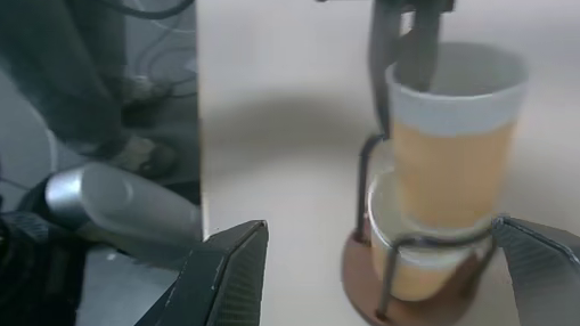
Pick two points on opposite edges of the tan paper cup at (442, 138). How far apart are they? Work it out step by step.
Real size ≈ 5.5 cm
Endpoints: (393, 142), (512, 133)
Apparent size = sqrt((512 - 393)^2 + (142 - 133)^2) = 119 px
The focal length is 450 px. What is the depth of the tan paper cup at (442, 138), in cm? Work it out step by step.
Depth = focal length * real size / apparent size = 450 * 5.5 / 119 = 20.8 cm
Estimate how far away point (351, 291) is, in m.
0.33
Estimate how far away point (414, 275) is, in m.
0.28
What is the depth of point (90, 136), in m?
1.09
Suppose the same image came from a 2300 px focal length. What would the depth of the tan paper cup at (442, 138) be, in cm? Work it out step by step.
Depth = focal length * real size / apparent size = 2300 * 5.5 / 119 = 106.3 cm
